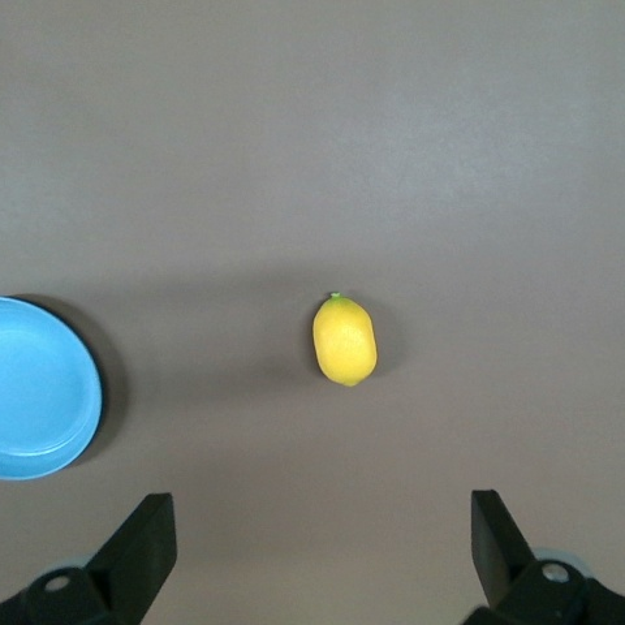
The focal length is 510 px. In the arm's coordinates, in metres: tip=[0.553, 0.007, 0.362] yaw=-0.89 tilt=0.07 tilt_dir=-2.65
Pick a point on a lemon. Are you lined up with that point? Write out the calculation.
Lemon: at (345, 340)
Where the gripper would land: (347, 314)
Offset right in the image ≈ -0.001 m
Offset up in the image ≈ -0.022 m
Image right, in the arm's axes = (cos(yaw), sin(yaw)) = (cos(-0.89), sin(-0.89)) = (0.629, -0.777)
Image up, in the arm's axes = (-sin(yaw), cos(yaw)) = (0.777, 0.629)
Move = offset right × image right + offset up × image up = -0.001 × (0.629, -0.777) + (-0.022) × (0.777, 0.629) = (-0.018, -0.013) m
Target = tip + move = (0.553, 0.007) + (-0.018, -0.013) = (0.535, -0.006) m
Length of the move = √((-0.018)² + (-0.013)²) = 0.022 m
Lined up (within 0.02 m)? 0.022 ≥ 0.02, so no
